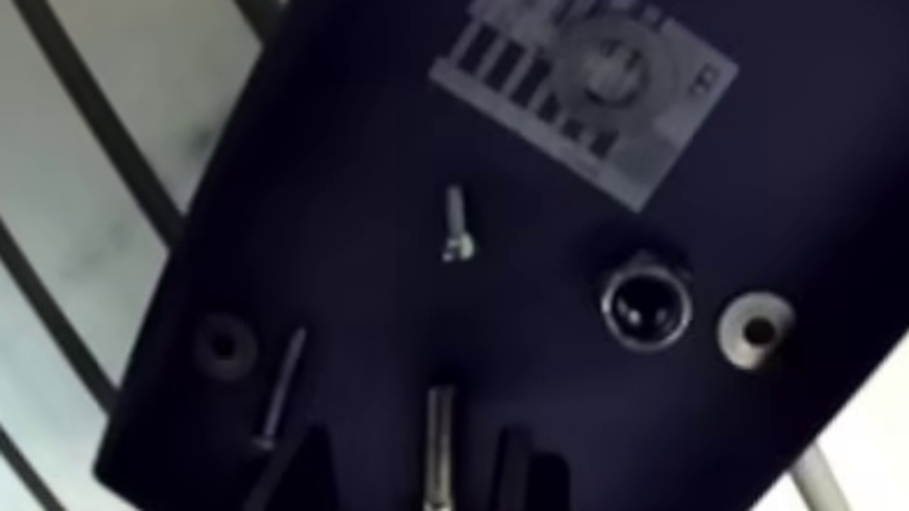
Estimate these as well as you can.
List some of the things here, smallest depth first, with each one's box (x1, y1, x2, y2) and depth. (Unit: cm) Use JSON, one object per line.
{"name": "small silver screw", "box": [442, 186, 477, 262], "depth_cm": 17.6}
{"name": "metal washer", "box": [718, 293, 795, 372], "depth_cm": 18.6}
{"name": "metal washer", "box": [193, 314, 258, 383], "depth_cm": 19.9}

